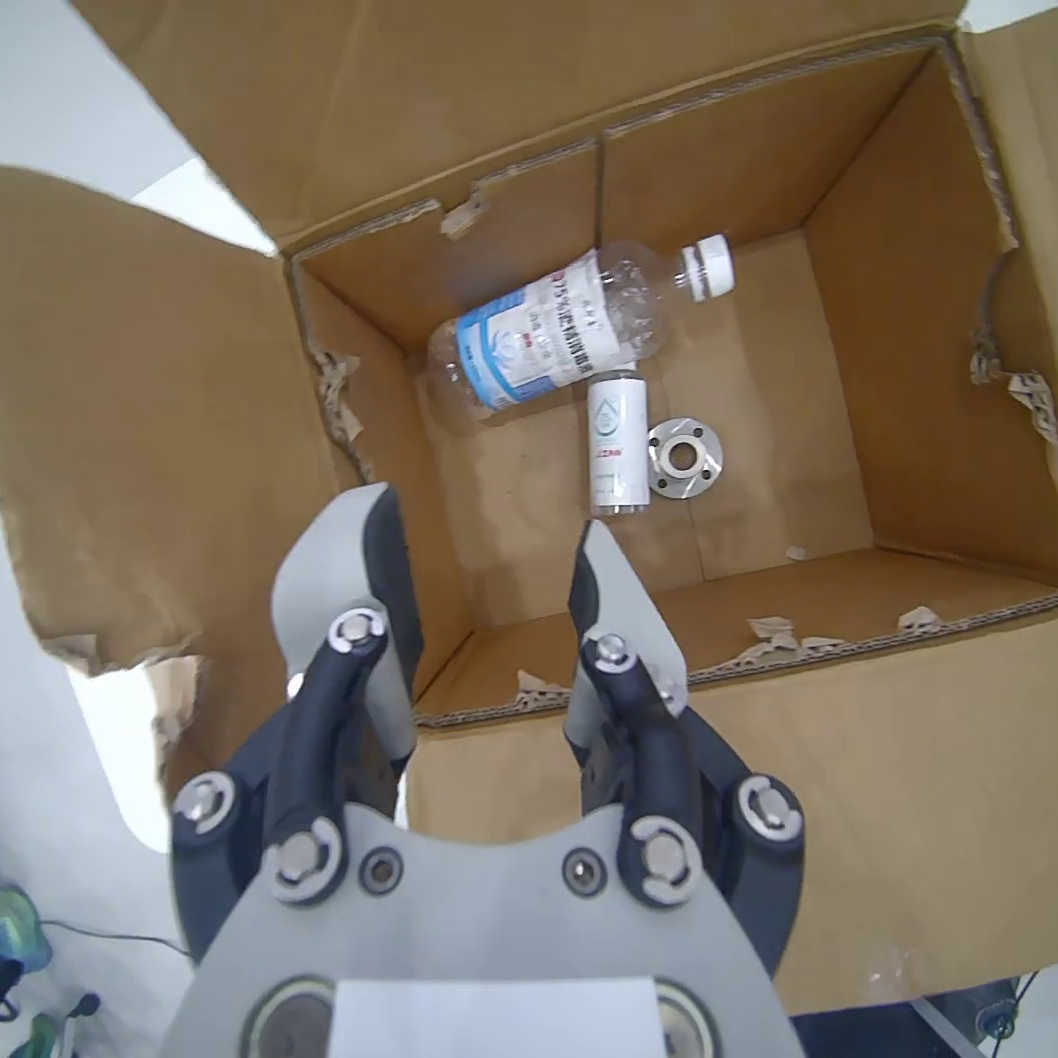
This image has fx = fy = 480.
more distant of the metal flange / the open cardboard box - The metal flange
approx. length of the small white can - 87 mm
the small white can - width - 36 mm
